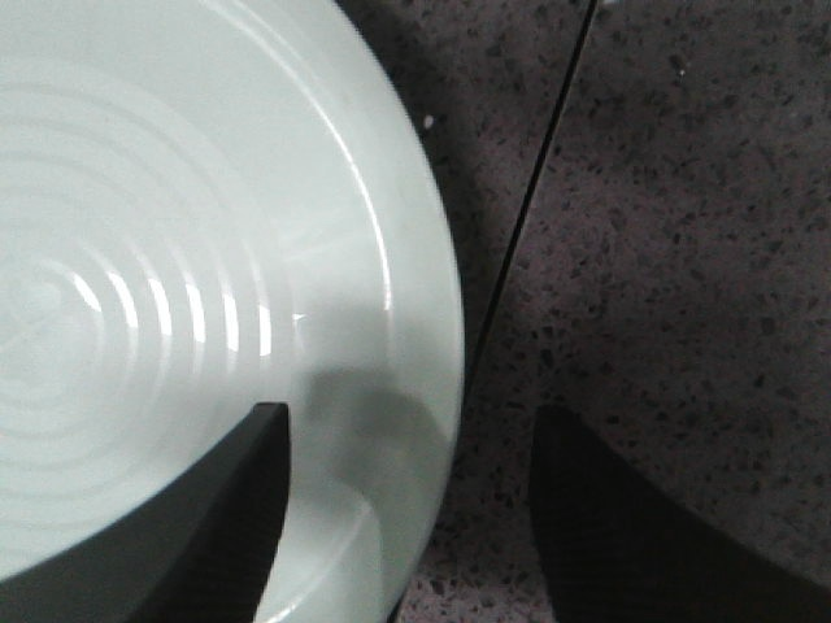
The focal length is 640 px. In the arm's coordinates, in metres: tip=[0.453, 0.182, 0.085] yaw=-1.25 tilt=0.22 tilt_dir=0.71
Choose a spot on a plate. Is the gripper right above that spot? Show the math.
Plate: at (226, 239)
Spot straight below the gripper: (415, 443)
Error right in the image ~ -0.041 m
Error up in the image ~ 0.037 m
Image right, in the arm's axes = (cos(yaw), sin(yaw)) = (cos(-1.25), sin(-1.25)) = (0.315, -0.949)
Image up, in the arm's axes = (-sin(yaw), cos(yaw)) = (0.949, 0.315)
Move = error right * image right + error up * image up = -0.041 * (0.315, -0.949) + 0.037 * (0.949, 0.315) = (0.022, 0.051) m
Target = tip + move = (0.453, 0.182) + (0.022, 0.051) = (0.475, 0.233) m
Length of the move = sqrt(0.022**2 + 0.051**2) = 0.056 m
Lined up (within 0.02 m)? 0.056 >= 0.02, so no
